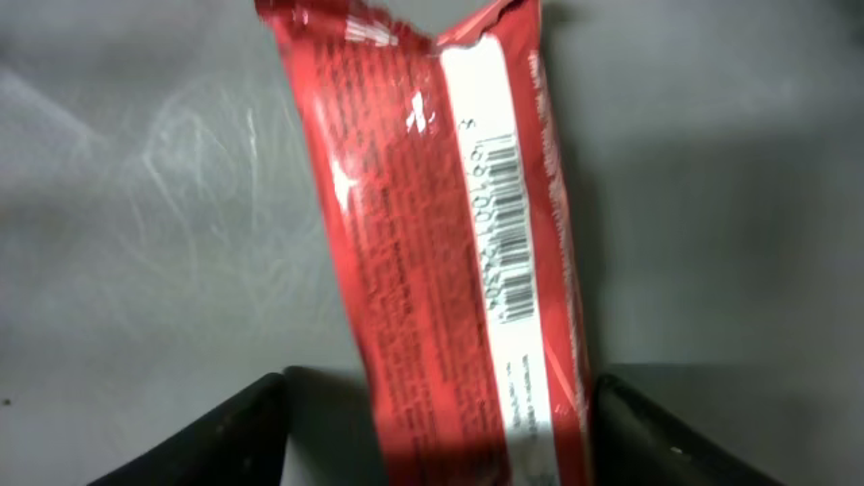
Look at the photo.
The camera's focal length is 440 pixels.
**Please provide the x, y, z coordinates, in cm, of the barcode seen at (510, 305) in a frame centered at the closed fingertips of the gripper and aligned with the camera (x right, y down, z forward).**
(1.5, -2.2, -1.6)

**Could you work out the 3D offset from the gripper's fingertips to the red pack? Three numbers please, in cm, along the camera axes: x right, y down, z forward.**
(-0.1, -5.7, -2.0)

